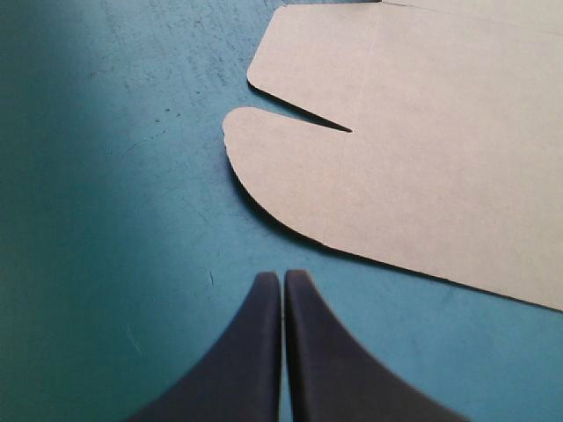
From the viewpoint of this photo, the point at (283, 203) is 30.2 cm away.
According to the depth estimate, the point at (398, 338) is 25.3 cm from the camera.
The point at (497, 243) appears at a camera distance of 29.1 cm.
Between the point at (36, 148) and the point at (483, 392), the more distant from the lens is the point at (36, 148).
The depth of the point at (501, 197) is 31.2 cm.
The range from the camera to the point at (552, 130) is 35.1 cm.
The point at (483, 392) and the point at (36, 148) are 33.2 cm apart.
